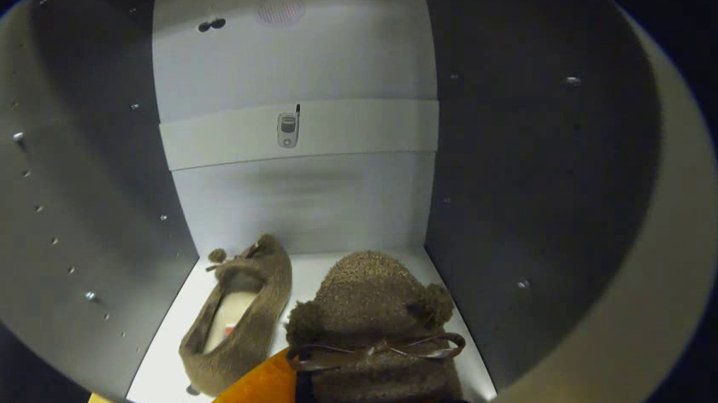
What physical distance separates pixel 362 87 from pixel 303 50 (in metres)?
0.085

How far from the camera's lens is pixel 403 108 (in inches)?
12.41

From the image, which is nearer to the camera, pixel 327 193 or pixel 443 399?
pixel 443 399

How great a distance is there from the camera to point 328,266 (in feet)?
1.194

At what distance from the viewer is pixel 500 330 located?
0.654ft

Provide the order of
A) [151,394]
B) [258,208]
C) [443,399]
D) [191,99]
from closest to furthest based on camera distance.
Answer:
1. [443,399]
2. [151,394]
3. [191,99]
4. [258,208]

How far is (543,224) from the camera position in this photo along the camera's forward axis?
0.163m

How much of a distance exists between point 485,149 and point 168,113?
35.7 centimetres

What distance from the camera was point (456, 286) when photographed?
11.63 inches

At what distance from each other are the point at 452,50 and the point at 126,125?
36.1 centimetres

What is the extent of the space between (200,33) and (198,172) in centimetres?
21.1

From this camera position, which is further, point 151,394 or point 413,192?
point 413,192

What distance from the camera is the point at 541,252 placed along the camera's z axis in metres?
0.163

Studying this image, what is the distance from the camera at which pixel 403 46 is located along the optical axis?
0.282 m

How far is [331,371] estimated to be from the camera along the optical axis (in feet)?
0.280

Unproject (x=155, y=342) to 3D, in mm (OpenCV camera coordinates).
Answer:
(-207, 166, 196)

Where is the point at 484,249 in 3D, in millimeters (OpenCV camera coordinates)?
(120, 49, 243)

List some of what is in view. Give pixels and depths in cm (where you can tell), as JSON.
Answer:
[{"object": "shoe cabinet", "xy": [296, 197], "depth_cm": 35.2}, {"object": "little phone-shaped gadget", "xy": [288, 129], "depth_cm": 31.1}, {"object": "vent", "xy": [279, 13]}, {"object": "bright wedge", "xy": [261, 392], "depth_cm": 7.2}]
